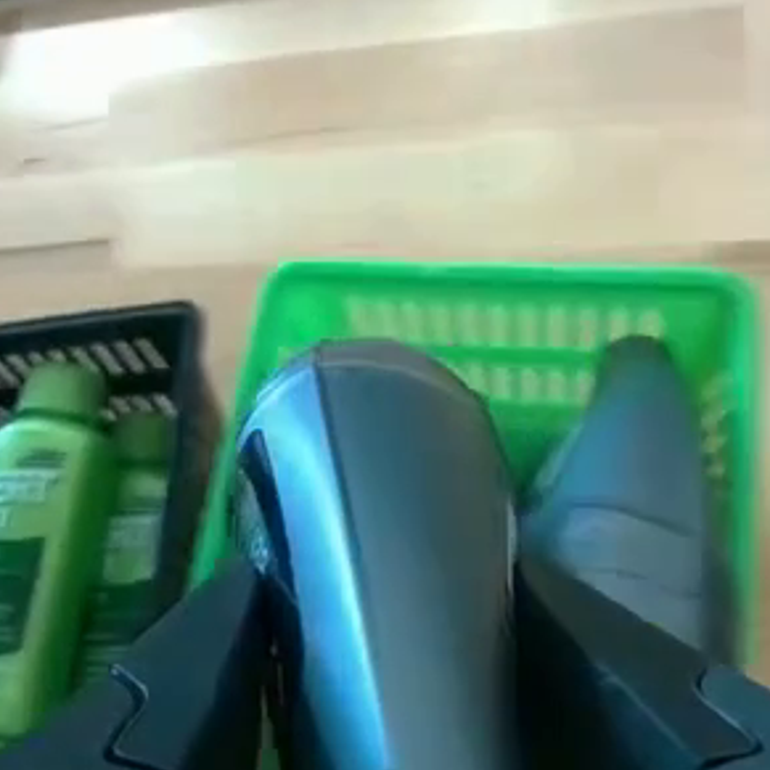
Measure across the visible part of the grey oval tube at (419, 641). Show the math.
Actual size ≈ 2.2 cm
Opposite edges: (280, 657), (509, 632)
Apparent size = √((509 − 280)² + (657 − 632)²) = 230 px
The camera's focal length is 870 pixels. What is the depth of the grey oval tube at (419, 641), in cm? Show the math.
Distance = focal length × actual size ÷ apparent size = 870 × 2.2 ÷ 230 = 8.3 cm
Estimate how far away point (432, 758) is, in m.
0.068
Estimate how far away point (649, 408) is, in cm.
17.0
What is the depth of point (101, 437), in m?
0.231
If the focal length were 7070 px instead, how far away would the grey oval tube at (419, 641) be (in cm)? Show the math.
Distance = focal length × actual size ÷ apparent size = 7070 × 2.2 ÷ 230 = 67.6 cm
